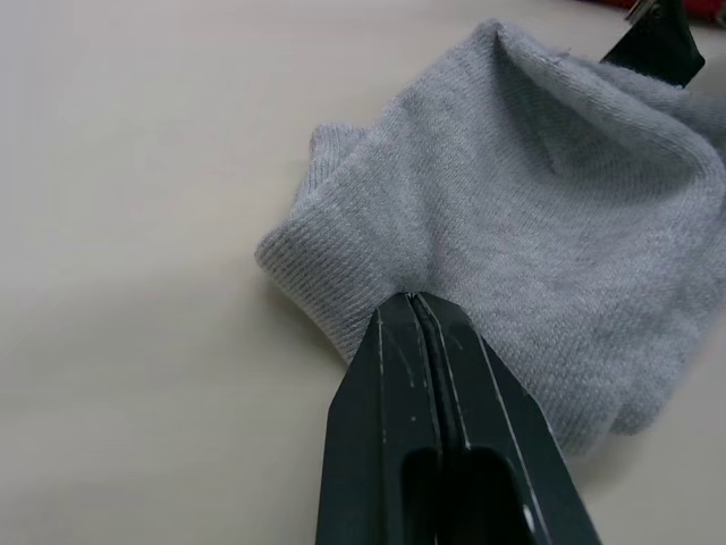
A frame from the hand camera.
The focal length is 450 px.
> Determine the additional camera distance of the point at column 570, row 227 over the point at column 338, row 241. Measure in cm. Digits only.
2.7
> Checking: how far is the point at column 267, row 391 from my camera right now? Measure in cm. Digits only.
9.0
> How far does the camera sit from the point at column 430, row 156? Measure in cm. Digits only.
11.4
